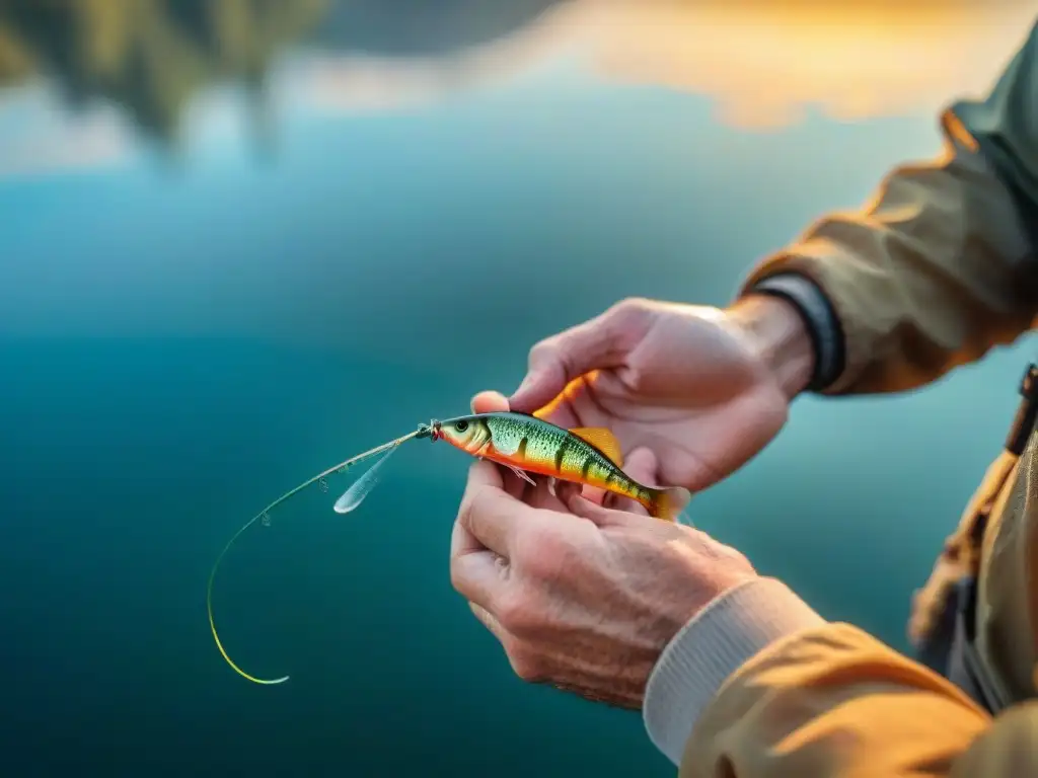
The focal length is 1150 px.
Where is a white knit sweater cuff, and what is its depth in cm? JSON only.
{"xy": [718, 654], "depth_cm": 44.3}
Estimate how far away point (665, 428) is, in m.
0.66
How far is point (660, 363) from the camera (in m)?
0.63
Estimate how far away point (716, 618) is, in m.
0.45
